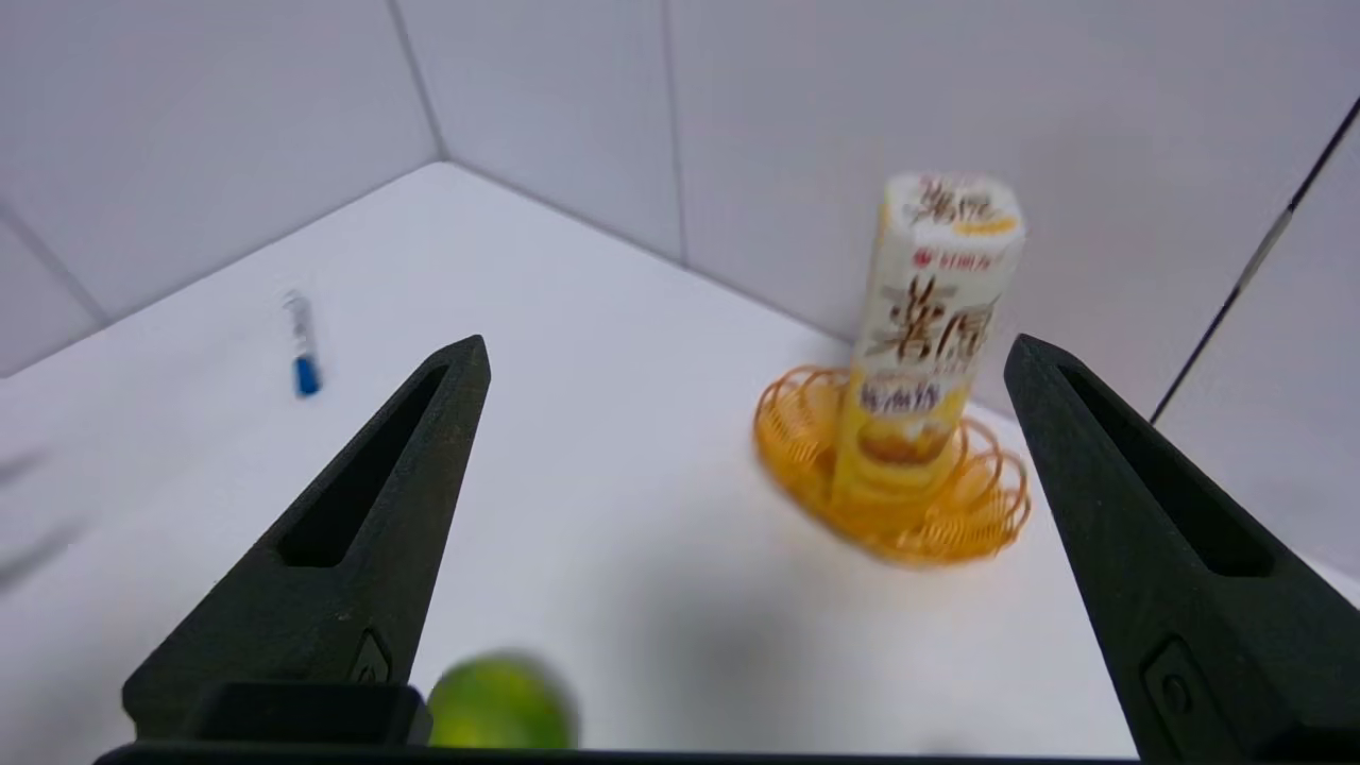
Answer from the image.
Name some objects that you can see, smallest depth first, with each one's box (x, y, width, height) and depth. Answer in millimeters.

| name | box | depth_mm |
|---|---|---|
| yellow snack box | [833, 174, 192, 340] | 290 |
| green ball | [427, 653, 149, 96] | 340 |
| orange woven basket | [754, 367, 277, 199] | 425 |
| blue marker | [285, 290, 36, 107] | 584 |

